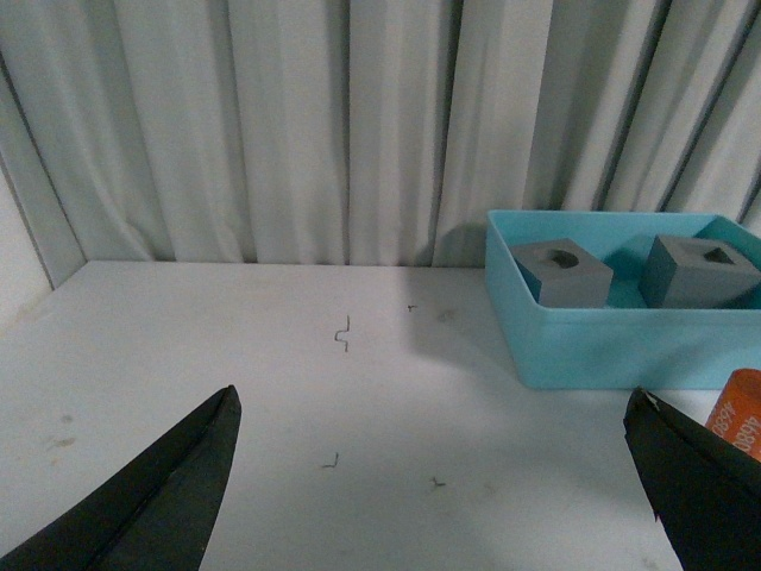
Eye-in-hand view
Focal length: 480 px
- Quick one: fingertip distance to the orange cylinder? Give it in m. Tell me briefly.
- It's 0.386m.
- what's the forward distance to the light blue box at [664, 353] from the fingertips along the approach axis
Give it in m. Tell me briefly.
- 0.281m more.
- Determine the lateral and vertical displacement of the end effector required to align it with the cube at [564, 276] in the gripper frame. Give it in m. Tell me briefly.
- Shift 0.184m right and 0.163m down.
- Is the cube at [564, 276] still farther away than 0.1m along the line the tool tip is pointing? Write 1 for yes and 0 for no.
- 1
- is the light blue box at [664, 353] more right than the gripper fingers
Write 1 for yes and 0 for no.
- 1
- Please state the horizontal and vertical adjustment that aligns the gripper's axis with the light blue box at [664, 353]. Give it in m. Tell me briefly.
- Move the gripper 0.262m right and 0.205m down.
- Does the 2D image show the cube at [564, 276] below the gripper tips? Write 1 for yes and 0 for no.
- 0.
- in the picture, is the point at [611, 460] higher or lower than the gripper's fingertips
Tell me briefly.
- In the picture, the point at [611, 460] appears lower than the gripper's fingertips.
